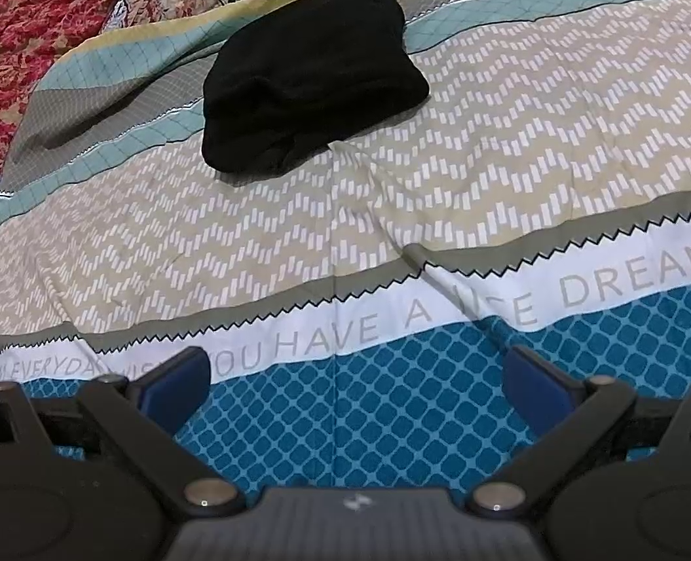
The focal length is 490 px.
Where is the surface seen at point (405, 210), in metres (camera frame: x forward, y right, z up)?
(0.325, 0.040, 0.047)

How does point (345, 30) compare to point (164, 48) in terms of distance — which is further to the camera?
point (164, 48)

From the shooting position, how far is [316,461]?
239 mm

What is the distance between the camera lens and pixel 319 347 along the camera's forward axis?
28.4 cm

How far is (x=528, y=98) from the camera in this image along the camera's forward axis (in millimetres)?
344

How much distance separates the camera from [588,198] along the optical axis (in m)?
0.264

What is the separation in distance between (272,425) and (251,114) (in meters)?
0.264

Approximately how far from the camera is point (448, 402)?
0.748 ft

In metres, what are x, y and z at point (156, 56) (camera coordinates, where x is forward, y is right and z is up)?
(0.659, -0.296, 0.339)

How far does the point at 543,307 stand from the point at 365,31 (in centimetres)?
32.7

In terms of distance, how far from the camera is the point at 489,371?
230mm

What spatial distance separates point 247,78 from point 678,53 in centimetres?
38.5

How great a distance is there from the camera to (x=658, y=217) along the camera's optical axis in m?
0.233

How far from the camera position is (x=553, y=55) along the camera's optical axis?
36.7 centimetres

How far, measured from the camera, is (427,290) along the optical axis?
27.6 centimetres

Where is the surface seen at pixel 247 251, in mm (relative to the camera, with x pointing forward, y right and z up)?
(370, -75, 22)

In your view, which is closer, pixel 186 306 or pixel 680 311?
pixel 680 311

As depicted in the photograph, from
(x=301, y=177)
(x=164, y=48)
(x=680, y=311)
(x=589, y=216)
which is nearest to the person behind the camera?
(x=680, y=311)

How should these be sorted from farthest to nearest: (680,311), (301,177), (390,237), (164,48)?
(164,48)
(301,177)
(390,237)
(680,311)

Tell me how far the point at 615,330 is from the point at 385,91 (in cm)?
27.1

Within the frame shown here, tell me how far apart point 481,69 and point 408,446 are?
0.326m

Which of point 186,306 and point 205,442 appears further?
point 186,306

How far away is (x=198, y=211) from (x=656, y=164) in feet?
1.231
